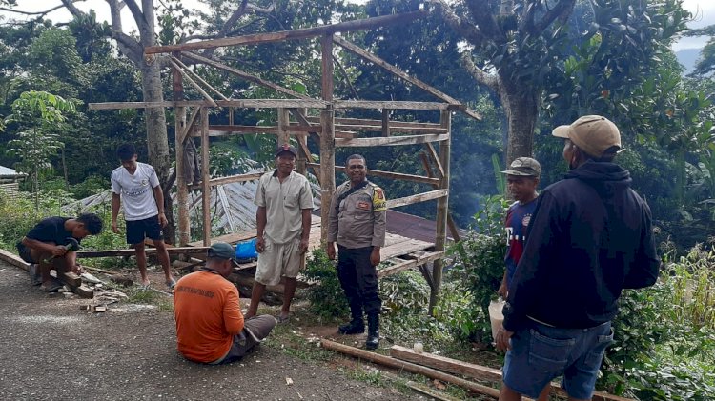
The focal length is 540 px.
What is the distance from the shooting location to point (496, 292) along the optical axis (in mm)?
4957

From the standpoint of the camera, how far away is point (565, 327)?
101 inches

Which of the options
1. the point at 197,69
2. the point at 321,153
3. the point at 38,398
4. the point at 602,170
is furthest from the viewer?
the point at 197,69

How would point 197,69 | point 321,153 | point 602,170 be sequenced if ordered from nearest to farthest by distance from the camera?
point 602,170 → point 321,153 → point 197,69

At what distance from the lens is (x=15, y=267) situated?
7422mm

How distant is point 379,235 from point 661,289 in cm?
241

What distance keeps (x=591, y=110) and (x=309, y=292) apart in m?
4.38

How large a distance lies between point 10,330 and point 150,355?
5.36ft

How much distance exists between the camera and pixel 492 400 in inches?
157

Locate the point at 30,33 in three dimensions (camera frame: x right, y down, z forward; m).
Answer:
(-11.63, -5.93, 19.19)

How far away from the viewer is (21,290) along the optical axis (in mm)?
6379

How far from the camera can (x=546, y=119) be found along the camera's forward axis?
15.9m

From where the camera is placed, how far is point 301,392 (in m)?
4.08

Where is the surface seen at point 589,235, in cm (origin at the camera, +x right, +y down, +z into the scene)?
(105, 16, 245)

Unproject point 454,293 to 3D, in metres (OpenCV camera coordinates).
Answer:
(1.55, 1.49, 8.63)

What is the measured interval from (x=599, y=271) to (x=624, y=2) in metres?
5.44

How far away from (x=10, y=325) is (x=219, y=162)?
19.7ft

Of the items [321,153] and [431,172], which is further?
[431,172]

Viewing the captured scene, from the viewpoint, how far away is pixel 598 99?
23.2ft

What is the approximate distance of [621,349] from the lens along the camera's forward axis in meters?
3.99

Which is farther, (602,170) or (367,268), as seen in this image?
(367,268)

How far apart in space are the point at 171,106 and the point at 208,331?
4.74 m
